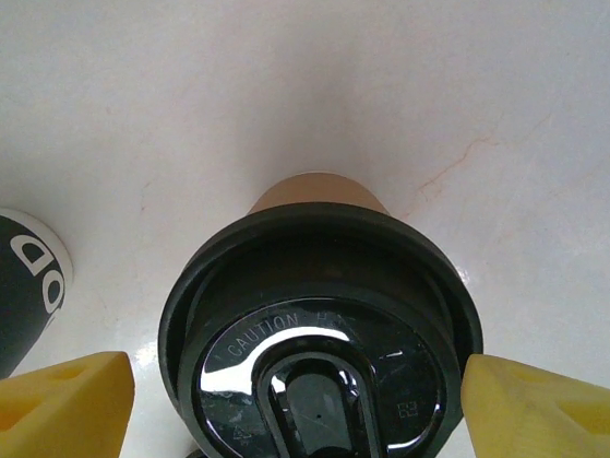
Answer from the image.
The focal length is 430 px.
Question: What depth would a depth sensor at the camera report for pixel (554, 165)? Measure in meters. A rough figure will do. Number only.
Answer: 0.19

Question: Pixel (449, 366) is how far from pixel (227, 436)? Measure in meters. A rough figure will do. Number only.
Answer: 0.06

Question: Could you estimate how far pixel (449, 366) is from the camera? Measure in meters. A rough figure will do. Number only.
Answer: 0.10

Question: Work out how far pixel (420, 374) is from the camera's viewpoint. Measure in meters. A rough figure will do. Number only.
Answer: 0.10

